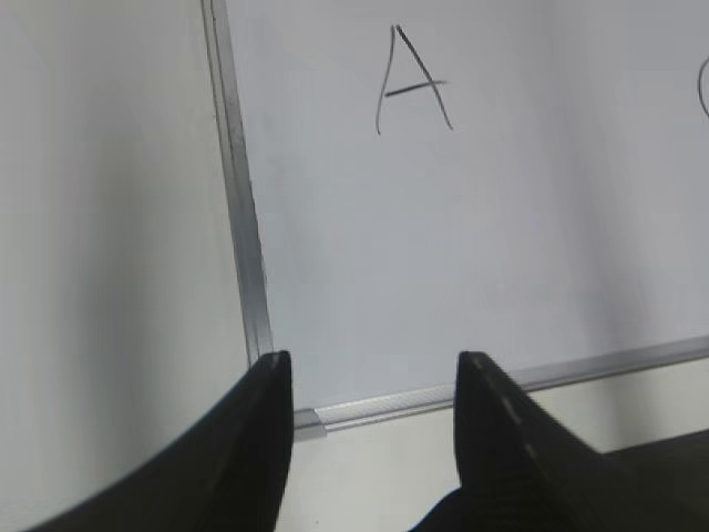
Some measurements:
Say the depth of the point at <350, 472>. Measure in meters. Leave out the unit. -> 0.394
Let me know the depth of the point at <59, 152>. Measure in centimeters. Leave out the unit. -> 39.7
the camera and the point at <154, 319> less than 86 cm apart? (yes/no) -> yes
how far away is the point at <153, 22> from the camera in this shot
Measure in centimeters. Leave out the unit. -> 42.3
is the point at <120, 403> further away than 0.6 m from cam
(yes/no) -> no
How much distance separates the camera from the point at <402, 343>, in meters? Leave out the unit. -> 0.412
